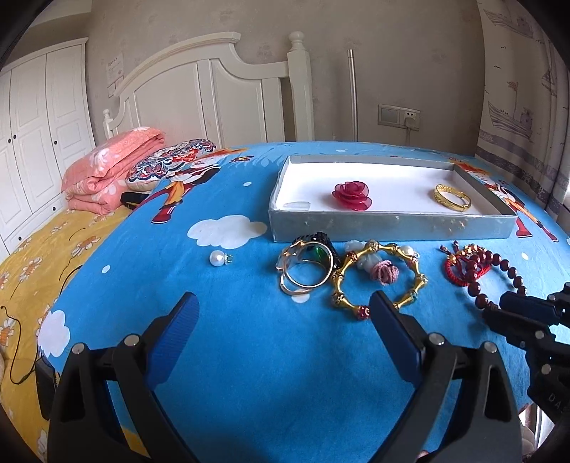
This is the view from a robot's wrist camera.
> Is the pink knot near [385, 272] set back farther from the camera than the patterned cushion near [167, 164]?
Nope
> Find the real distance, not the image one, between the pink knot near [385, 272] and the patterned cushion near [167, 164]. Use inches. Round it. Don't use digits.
Twenty-eight inches
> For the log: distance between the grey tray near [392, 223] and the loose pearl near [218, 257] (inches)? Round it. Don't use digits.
Six inches
